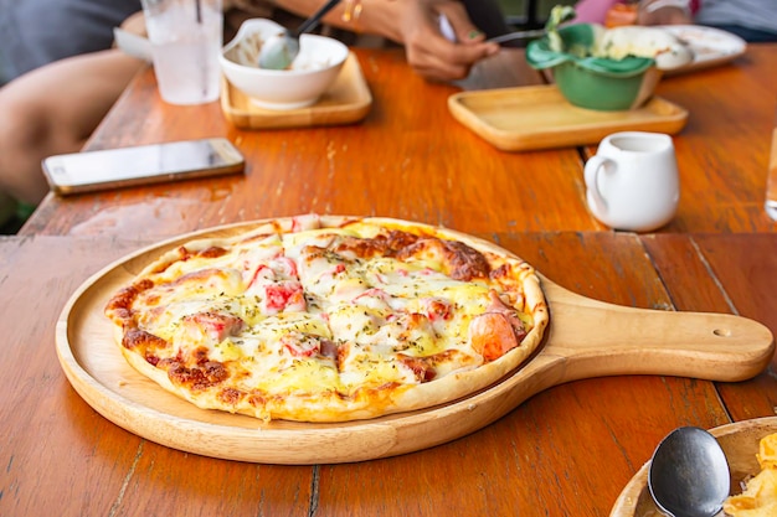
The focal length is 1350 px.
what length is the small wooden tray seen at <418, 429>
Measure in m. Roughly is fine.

It comes to about 0.38 m.

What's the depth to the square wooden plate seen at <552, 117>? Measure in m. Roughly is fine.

The square wooden plate seen at <552, 117> sits about 1.14 m away.

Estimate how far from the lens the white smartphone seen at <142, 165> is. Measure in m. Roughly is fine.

The depth is 1.02 m.

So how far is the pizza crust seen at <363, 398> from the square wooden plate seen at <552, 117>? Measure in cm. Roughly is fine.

The distance is about 51 cm.

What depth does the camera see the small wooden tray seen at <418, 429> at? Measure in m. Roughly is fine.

Maybe 0.69 m.

